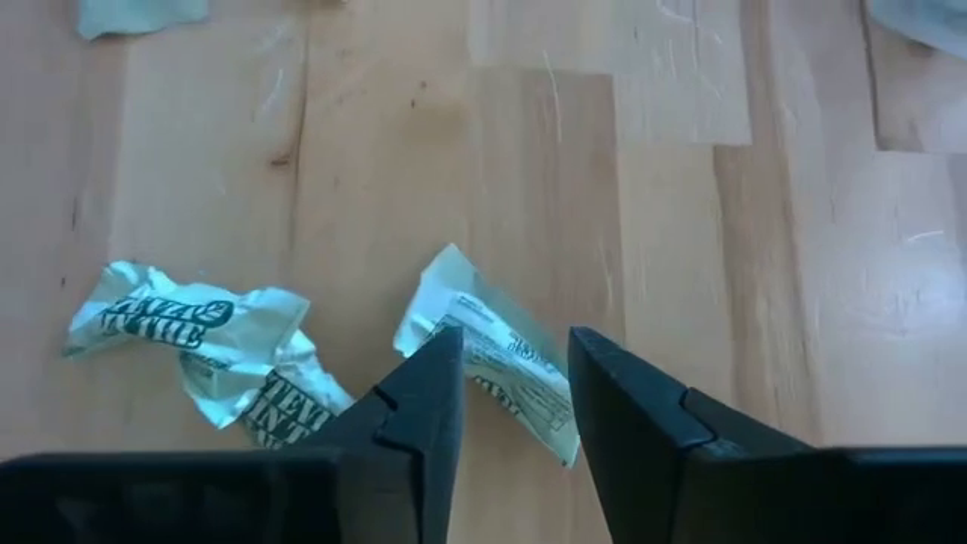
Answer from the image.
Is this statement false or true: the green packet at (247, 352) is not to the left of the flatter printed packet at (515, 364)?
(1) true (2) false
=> 2
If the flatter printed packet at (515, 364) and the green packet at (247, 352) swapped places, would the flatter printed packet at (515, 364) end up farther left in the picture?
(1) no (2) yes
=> 2
